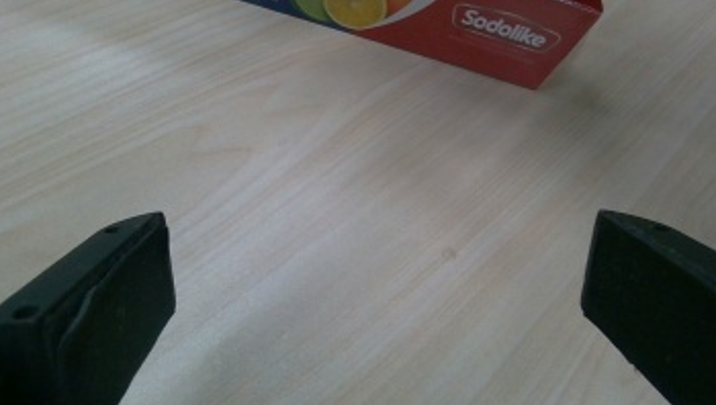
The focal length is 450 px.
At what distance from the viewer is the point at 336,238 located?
6.93 inches

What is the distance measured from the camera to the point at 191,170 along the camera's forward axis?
0.17 metres

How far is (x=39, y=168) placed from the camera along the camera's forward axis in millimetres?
160

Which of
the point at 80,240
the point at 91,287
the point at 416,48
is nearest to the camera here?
the point at 91,287

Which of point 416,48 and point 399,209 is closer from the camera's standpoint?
point 399,209

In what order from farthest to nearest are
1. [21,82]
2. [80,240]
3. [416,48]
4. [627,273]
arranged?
1. [416,48]
2. [21,82]
3. [80,240]
4. [627,273]

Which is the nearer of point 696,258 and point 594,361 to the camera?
point 696,258

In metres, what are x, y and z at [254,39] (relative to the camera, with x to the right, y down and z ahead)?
(-0.050, -0.079, 0.212)

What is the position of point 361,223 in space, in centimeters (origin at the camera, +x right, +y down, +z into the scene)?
(0.1, 0.9, 18.1)

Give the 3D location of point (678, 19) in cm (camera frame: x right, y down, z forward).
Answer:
(21.1, -12.1, 30.3)

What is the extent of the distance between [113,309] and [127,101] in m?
0.14

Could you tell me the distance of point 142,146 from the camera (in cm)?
17.4

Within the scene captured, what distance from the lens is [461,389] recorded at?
0.527ft

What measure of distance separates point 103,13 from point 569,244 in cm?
23.7

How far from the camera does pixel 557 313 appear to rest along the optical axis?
0.601 feet

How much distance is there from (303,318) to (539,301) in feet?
0.32

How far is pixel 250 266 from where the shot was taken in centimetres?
16.3

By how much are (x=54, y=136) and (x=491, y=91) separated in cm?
20.2

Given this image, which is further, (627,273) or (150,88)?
(150,88)

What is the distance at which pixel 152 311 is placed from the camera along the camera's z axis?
0.08 metres

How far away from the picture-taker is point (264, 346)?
0.15 metres

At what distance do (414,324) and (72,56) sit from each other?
182mm

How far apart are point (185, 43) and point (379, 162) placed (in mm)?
106
